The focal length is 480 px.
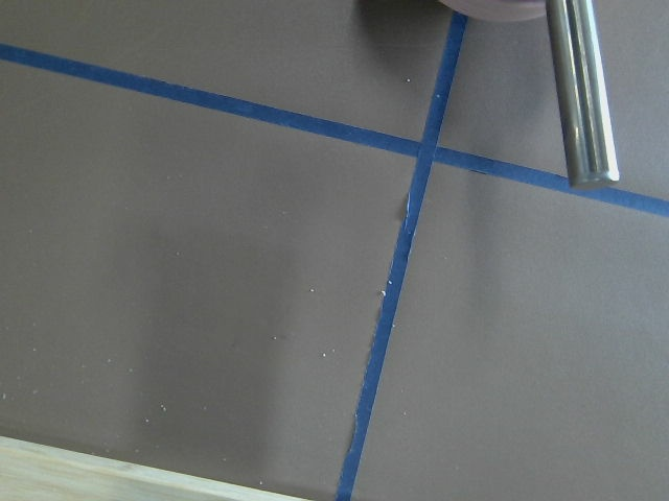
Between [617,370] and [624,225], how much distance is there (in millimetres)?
96

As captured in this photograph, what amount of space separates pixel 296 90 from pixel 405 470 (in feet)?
0.85

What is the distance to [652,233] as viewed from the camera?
0.32 meters

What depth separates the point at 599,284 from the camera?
317 millimetres

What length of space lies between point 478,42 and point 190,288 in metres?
0.24

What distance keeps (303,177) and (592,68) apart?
6.78 inches

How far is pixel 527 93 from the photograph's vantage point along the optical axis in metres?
0.31

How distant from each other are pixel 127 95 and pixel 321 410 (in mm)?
241

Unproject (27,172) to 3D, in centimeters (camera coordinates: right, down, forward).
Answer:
(-19.9, -4.9, 31.2)

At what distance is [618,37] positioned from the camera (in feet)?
1.02

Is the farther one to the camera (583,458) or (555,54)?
(583,458)

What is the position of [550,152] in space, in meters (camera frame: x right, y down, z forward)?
(0.139, -0.062, 0.313)

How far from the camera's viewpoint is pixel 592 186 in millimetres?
199

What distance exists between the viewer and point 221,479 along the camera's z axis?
0.32 meters

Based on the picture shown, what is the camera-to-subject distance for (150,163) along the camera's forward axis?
12.28 inches

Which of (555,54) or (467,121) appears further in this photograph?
(467,121)

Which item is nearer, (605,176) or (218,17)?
(605,176)

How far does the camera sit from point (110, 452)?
31.9 cm

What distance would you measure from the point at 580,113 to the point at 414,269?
14.4cm

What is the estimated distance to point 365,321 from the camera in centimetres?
31.7

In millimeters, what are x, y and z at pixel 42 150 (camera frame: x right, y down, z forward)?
(-189, -63, 311)
